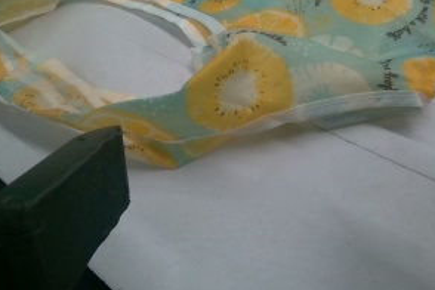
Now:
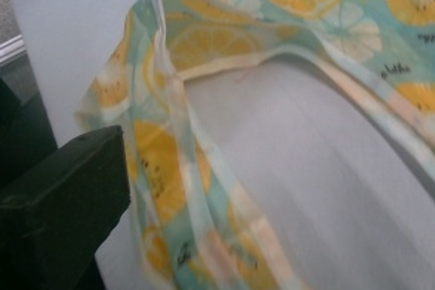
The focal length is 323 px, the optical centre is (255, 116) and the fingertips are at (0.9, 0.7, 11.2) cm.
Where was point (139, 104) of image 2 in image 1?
out of view
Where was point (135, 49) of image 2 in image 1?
out of view
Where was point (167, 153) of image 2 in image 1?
out of view
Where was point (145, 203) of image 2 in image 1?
out of view
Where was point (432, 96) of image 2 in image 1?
out of view
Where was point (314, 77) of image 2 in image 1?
[92, 2]
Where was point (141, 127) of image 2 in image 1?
out of view
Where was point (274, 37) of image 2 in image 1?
out of view
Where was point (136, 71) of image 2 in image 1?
out of view
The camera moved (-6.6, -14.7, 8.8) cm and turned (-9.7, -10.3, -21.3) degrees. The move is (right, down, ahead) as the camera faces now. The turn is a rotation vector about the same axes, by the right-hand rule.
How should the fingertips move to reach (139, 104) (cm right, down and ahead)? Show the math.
Match in image 1: out of view, so can't triangulate
Depth ≈ 13.1 cm
Right of the camera = (x - centre x) × depth / focal length = (139 - 255) × 13.1 / 323 = -4.7 cm
Down from the camera = (y - centre y) × depth / focal length = (104 - 116) × 13.1 / 323 = -0.5 cm
Offset = (right, down, depth) - fingertips = (-4.7, -0.5, 13.1) - (0.9, 0.7, 11.2) = (-5.6, -1.2, 1.9) cm
Between the fingers? no
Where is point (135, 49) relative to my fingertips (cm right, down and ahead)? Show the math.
Match in image 1: out of view, so can't triangulate
Depth ≈ 13.0 cm
Right of the camera = (x - centre x) × depth / focal length = (135 - 255) × 13.0 / 323 = -4.8 cm
Down from the camera = (y - centre y) × depth / focal length = (49 - 116) × 13.0 / 323 = -2.7 cm
Offset = (right, down, depth) - fingertips = (-4.8, -2.7, 13.0) - (0.9, 0.7, 11.2) = (-5.7, -3.4, 1.8) cm
Between the fingers? no
